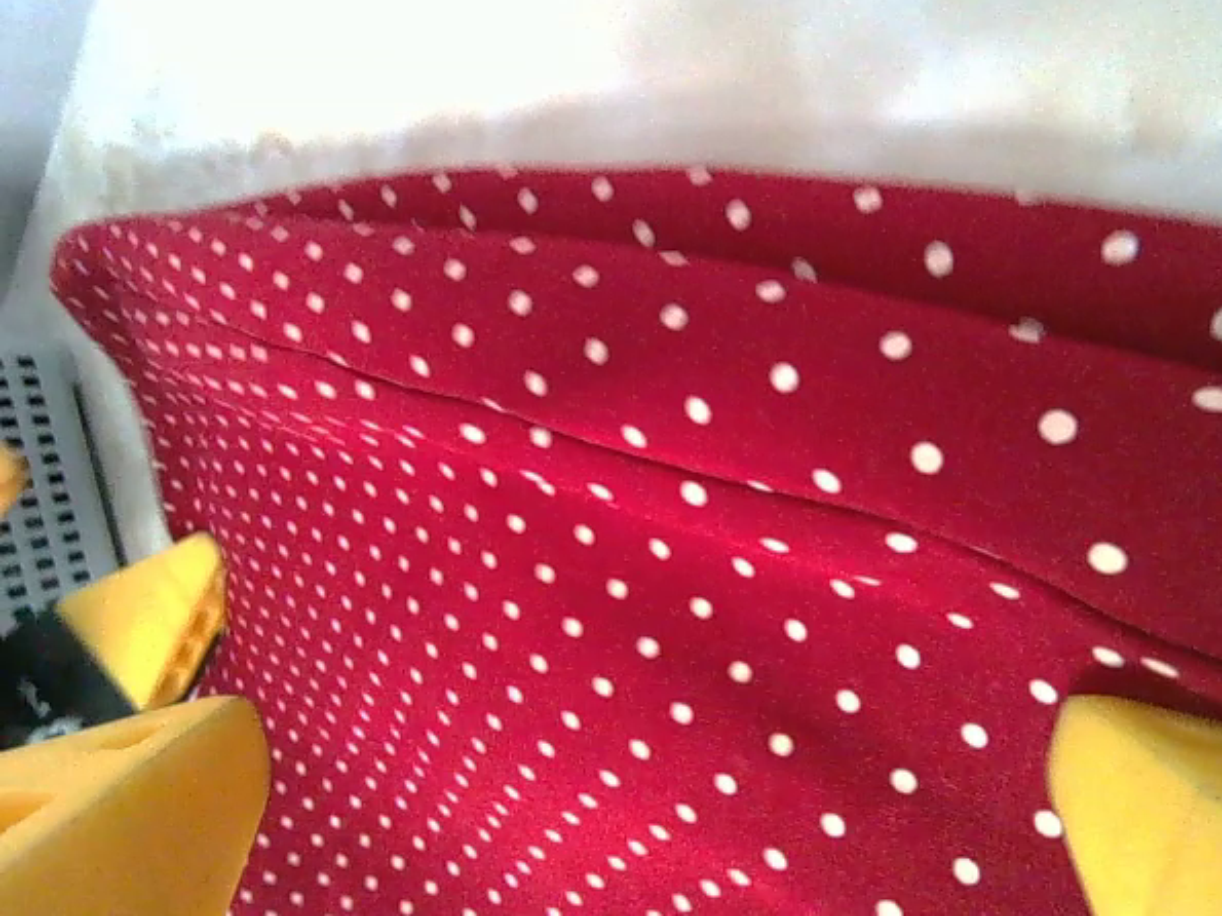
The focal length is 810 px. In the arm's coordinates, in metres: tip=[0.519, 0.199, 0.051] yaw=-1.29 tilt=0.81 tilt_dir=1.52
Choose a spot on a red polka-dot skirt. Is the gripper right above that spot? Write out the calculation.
Red polka-dot skirt: at (686, 526)
Going straight down, the gripper lands at: (827, 639)
Gap right in the picture ≈ -0.023 m
Gap up in the picture ≈ 0.013 m
Picture right, in the arm's axes = (cos(yaw), sin(yaw)) = (cos(-1.29), sin(-1.29)) = (0.277, -0.961)
Picture up, in the arm's axes = (-sin(yaw), cos(yaw)) = (0.961, 0.277)
Move = gap right · picture right + gap up · picture up = -0.023 · (0.277, -0.961) + 0.013 · (0.961, 0.277) = (0.006, 0.026) m
Target = tip + move = (0.519, 0.199) + (0.006, 0.026) = (0.525, 0.225) m
Length of the move = √(0.006² + 0.026²) = 0.027 m
Lined up (within 0.02 m)? 0.027 ≥ 0.02, so no
